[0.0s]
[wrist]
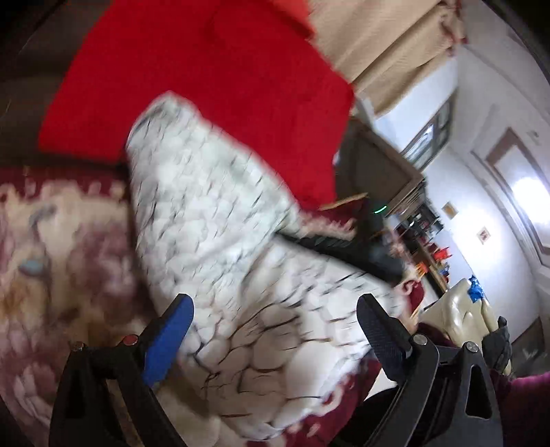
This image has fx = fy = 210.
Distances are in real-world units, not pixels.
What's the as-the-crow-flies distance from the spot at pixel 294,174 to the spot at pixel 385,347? Close to 57.0 cm.
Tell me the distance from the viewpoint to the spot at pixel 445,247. About 334.8 cm from the camera.
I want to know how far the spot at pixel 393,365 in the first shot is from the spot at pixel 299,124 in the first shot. I get 61.4 cm.
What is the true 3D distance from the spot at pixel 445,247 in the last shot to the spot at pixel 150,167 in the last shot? That's roughly 485.7 cm.
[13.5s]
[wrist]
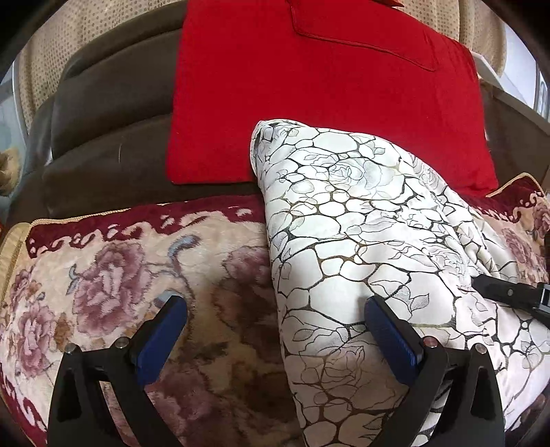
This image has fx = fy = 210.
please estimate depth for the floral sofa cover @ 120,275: 19.4 cm.
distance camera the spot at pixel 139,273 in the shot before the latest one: The camera is 18.4 cm from the spot at pixel 139,273 in the shot before the latest one.
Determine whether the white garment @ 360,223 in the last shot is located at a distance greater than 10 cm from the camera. yes
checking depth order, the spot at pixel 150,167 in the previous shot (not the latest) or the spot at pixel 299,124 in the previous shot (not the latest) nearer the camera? That would be the spot at pixel 150,167 in the previous shot (not the latest).
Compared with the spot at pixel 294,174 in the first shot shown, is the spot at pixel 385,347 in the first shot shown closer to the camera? yes
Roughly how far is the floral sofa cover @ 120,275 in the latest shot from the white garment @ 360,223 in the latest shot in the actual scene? The distance is about 25.1 cm.
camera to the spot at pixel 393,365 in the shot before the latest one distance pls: The camera is 6.7 cm from the spot at pixel 393,365 in the shot before the latest one.
